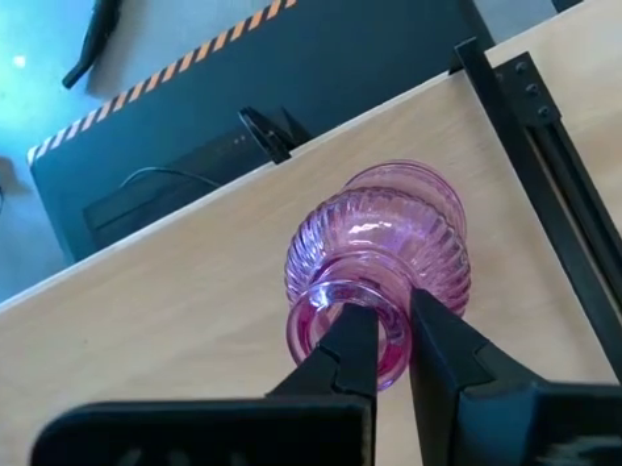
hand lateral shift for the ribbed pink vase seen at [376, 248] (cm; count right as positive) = -0.3
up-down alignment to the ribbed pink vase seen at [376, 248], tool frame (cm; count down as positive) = -1.2
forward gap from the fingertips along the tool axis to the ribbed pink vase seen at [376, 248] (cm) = 1.3
